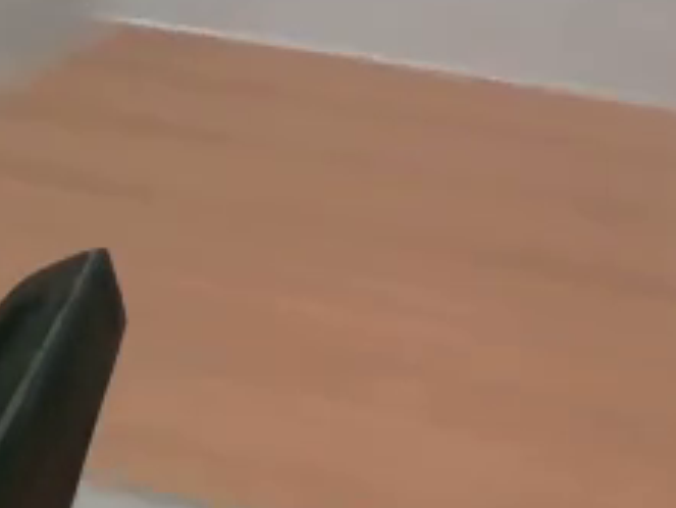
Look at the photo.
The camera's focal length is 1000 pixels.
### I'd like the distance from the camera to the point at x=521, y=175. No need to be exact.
0.77m

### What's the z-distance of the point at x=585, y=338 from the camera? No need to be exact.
0.58m

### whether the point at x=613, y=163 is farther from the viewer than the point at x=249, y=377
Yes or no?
Yes

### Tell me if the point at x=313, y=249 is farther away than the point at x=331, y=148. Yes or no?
No

